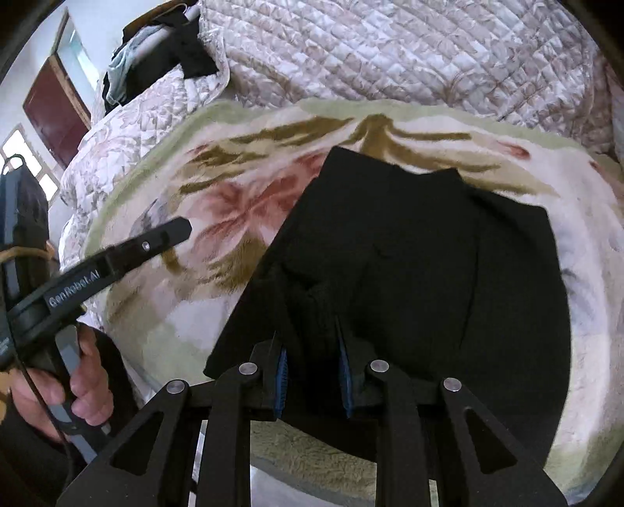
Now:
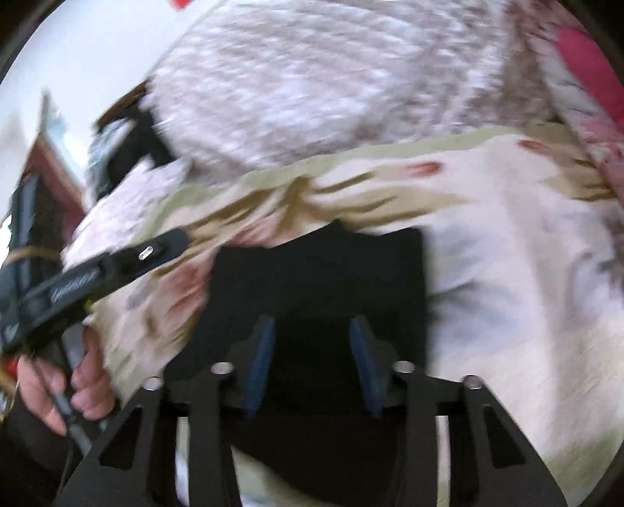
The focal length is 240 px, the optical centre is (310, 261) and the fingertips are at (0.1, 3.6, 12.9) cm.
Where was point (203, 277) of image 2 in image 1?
[253, 199]
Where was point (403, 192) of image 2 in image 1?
[504, 165]
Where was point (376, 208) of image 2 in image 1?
[481, 172]
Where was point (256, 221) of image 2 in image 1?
[324, 148]
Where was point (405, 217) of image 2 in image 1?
[514, 191]
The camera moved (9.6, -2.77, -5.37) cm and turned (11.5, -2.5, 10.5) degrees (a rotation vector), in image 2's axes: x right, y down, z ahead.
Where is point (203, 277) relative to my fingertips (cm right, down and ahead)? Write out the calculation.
Match in image 1: (253, 199)
Lens distortion: too large to triangulate
Depth by eye ≈ 33.6 cm
Right of the camera ≈ -16.2 cm
Down from the camera ≈ 2.4 cm
From the fingertips = (right, down, depth) − fingertips = (-16.2, 2.4, 33.6) − (0.1, 3.6, 12.9) = (-16.3, -1.2, 20.7) cm
Between the fingers? no
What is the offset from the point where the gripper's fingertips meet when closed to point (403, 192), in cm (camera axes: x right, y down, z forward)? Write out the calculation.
Match in image 1: (504, 165)
Lens distortion: too large to triangulate
Depth by eye ≈ 24.1 cm
Right of the camera ≈ 10.1 cm
Down from the camera ≈ -7.5 cm
From the fingertips = (right, down, depth) − fingertips = (10.1, -7.5, 24.1) − (0.1, 3.6, 12.9) = (10.0, -11.1, 11.2) cm
Between the fingers? no
